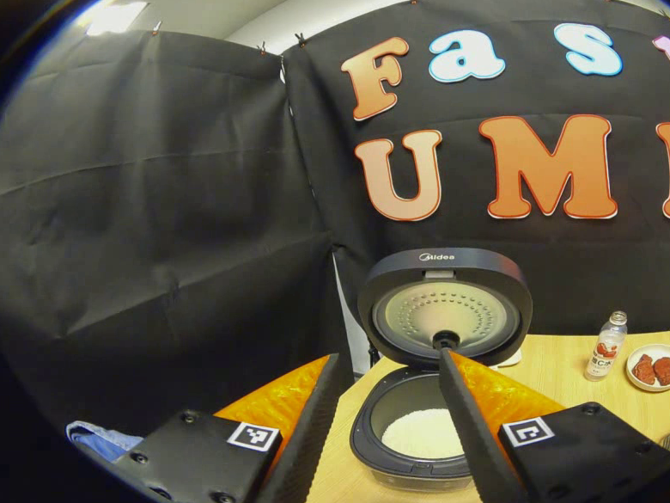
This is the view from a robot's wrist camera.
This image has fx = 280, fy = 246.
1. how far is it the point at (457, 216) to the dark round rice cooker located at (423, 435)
672 mm
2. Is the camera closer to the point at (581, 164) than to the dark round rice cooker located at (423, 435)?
no
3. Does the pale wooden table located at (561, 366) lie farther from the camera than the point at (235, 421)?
yes
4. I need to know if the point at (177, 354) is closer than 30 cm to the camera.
no
